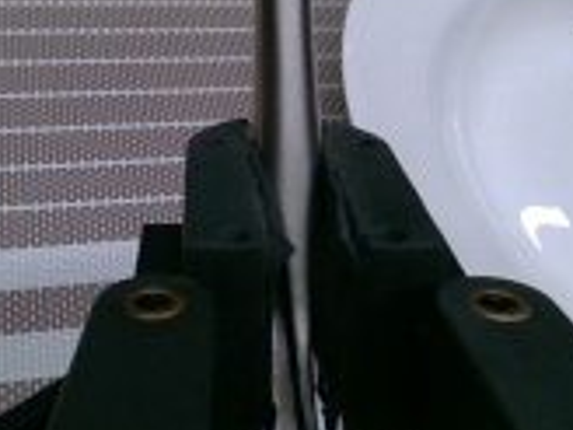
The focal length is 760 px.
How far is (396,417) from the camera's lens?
0.084 meters

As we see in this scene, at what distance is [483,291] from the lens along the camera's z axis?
0.247 ft

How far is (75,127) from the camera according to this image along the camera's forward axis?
0.210 m

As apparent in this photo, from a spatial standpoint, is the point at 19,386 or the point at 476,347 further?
the point at 19,386

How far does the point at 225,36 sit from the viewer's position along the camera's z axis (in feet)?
0.801

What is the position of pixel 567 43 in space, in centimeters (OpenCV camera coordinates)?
(9.7, -6.0, 26.8)

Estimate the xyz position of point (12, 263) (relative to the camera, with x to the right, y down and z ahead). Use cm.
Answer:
(-6.8, 1.2, 18.4)

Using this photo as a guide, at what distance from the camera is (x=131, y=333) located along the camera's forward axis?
6.6cm

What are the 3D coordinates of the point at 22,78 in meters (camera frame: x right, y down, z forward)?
(-0.078, -0.040, 0.215)

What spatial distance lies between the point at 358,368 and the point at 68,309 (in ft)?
0.384

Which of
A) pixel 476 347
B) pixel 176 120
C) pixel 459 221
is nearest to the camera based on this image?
pixel 476 347

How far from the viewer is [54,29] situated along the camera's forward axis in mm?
228

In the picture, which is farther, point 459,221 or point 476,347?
point 459,221

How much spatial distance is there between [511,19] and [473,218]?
93mm

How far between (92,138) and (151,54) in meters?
0.039

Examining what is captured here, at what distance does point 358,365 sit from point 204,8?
0.191m

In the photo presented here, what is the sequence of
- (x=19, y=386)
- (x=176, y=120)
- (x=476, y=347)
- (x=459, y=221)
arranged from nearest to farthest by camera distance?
1. (x=476, y=347)
2. (x=19, y=386)
3. (x=459, y=221)
4. (x=176, y=120)

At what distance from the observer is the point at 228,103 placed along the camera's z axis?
230mm

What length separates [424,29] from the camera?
0.738 feet

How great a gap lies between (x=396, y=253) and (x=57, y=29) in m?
0.182

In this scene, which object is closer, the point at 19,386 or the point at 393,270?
the point at 393,270

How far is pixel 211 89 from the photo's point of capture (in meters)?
0.231

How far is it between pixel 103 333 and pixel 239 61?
0.605 feet
